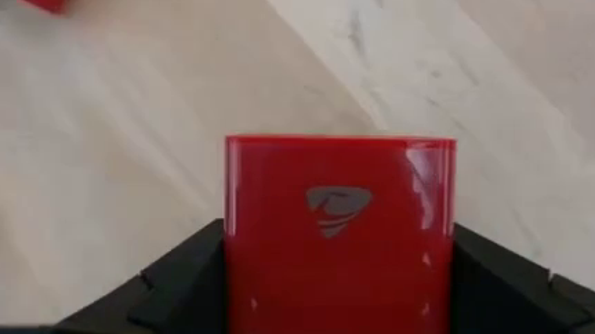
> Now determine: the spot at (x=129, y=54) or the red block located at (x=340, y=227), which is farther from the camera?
spot at (x=129, y=54)
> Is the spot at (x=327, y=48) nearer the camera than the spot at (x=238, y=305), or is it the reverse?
spot at (x=238, y=305)
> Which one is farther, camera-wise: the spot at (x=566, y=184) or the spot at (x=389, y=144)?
spot at (x=566, y=184)
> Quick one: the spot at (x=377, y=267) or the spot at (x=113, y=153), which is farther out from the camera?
spot at (x=113, y=153)
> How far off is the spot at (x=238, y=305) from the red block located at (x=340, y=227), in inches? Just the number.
1.0
